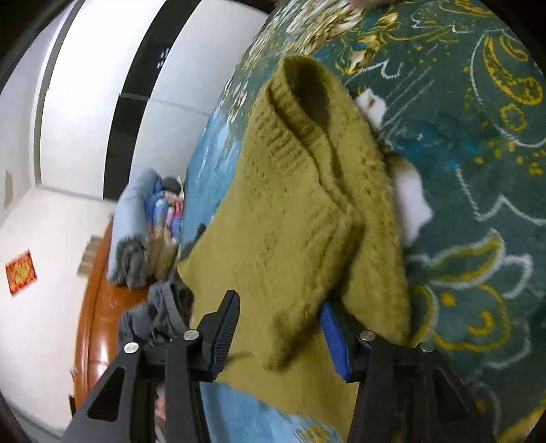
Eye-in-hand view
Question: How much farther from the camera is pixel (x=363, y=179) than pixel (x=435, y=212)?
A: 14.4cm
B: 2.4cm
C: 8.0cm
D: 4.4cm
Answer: B

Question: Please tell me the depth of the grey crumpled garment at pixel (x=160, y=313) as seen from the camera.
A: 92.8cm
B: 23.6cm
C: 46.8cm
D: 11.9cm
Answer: C

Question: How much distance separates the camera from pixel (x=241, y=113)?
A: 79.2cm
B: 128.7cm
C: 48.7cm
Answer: C

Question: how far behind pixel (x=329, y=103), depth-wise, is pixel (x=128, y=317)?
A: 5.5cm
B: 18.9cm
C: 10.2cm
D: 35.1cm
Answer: D

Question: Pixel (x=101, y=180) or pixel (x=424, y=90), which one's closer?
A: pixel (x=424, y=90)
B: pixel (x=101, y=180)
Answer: A

